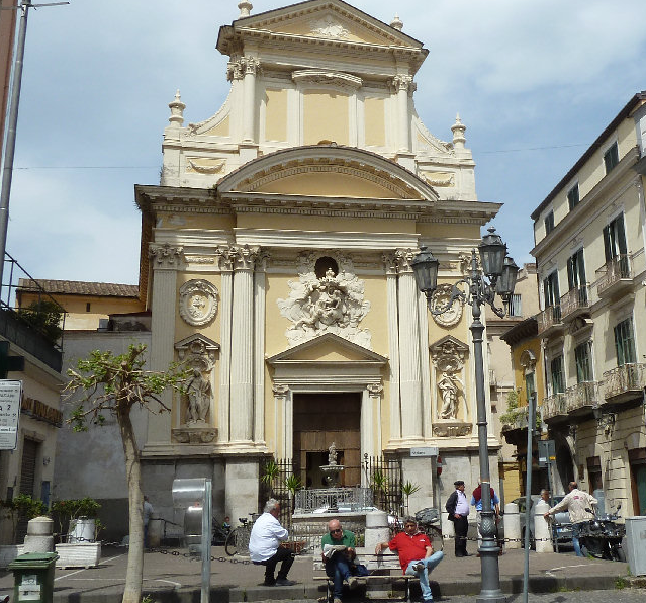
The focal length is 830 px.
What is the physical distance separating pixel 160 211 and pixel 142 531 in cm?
1581

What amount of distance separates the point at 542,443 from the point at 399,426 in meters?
6.73

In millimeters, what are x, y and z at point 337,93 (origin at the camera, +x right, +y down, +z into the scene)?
(466, -6845, 27215)

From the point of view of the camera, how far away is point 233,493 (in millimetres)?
23181

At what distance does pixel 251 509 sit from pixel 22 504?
25.5ft

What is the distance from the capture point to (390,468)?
24457 mm

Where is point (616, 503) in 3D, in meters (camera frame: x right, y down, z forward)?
(9.05, 6.23, 25.71)

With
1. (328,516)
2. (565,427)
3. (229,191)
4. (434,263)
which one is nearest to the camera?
(434,263)

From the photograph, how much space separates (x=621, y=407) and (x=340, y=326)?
8957 millimetres

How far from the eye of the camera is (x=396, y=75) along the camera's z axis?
90.7 ft

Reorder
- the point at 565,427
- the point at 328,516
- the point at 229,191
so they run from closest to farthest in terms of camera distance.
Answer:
the point at 328,516 → the point at 229,191 → the point at 565,427

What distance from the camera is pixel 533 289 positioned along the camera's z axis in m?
44.6

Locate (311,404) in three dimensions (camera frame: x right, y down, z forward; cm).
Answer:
(-34, 314, 2536)

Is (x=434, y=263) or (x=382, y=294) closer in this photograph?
(x=434, y=263)

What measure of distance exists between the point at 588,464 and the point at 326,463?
9528 millimetres

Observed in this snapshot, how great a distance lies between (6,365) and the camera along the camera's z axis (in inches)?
451

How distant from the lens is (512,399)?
38547mm

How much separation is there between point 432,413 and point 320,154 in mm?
8636

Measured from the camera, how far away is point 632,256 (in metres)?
24.9

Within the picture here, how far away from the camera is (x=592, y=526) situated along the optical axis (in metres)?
16.7

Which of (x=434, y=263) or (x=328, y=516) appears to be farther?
(x=328, y=516)

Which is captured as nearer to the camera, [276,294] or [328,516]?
[328,516]

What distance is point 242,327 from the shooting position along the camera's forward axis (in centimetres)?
2467
